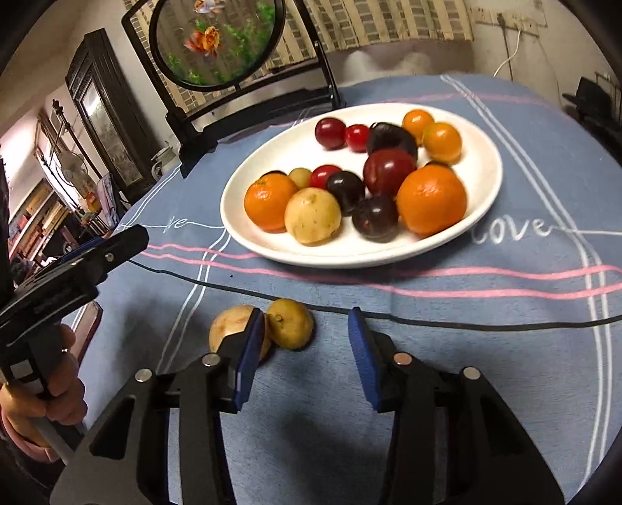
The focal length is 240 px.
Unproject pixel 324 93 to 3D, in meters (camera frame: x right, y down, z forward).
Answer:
(0.028, -0.280, 0.348)

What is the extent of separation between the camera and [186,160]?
446 millimetres

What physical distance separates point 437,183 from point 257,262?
14.0cm

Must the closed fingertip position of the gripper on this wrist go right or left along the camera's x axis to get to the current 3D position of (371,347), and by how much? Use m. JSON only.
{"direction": "right", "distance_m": 0.023}

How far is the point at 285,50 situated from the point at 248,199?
847mm

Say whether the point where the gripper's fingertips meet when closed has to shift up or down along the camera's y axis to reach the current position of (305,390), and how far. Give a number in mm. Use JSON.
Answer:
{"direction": "down", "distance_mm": 37}

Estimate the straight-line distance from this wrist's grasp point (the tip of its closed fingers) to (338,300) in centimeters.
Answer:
2.2

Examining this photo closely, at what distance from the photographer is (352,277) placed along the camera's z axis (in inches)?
5.71

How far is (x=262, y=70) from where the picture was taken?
2.396 feet

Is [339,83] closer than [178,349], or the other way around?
[178,349]

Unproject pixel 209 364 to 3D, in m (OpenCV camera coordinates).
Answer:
(-0.034, 0.039, 0.072)

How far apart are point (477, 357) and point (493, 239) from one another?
0.254ft

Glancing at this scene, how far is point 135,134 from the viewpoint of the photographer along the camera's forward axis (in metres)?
1.073

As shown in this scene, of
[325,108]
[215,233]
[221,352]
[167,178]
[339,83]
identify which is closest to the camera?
[221,352]

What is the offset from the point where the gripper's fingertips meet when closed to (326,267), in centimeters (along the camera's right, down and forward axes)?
(0.8, -3.0, -0.6)

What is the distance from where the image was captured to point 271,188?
6.78 inches

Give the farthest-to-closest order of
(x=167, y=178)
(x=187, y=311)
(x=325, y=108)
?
(x=167, y=178)
(x=325, y=108)
(x=187, y=311)

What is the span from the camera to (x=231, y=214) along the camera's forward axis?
0.193 metres

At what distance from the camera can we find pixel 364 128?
0.729 ft

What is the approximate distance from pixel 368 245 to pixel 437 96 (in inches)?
12.66

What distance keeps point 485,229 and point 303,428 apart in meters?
0.162

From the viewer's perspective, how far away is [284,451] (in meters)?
0.092

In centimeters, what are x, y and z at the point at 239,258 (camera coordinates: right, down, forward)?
(-5.8, 0.4, 19.8)

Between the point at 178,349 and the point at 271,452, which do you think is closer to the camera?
the point at 271,452

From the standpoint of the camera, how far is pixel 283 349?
0.436ft

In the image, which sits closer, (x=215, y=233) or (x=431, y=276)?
(x=431, y=276)

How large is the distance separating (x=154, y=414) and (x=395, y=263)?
143 millimetres
